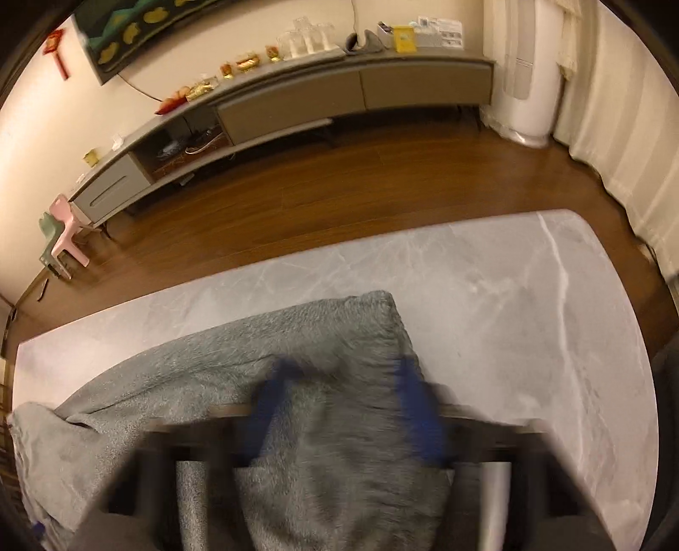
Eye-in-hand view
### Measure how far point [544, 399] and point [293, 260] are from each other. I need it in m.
Roughly 0.184 m.

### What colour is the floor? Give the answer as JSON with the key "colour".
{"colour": "brown"}

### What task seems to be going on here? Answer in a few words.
Handling or folding grey fabric

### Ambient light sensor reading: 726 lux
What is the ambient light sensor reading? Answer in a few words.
726 lux

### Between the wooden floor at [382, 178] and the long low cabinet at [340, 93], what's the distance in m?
Roughly 0.384 m.

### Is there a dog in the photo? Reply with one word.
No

